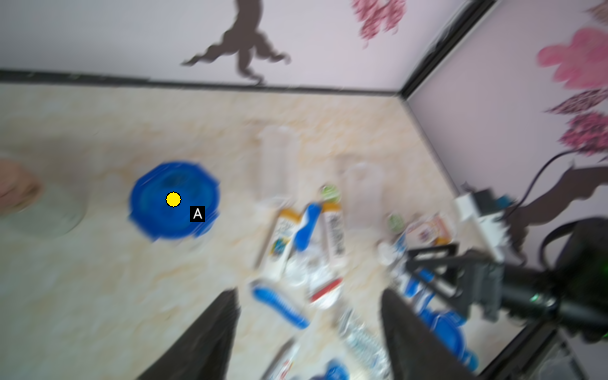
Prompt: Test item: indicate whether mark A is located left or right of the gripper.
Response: Left

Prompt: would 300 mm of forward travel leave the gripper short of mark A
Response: No

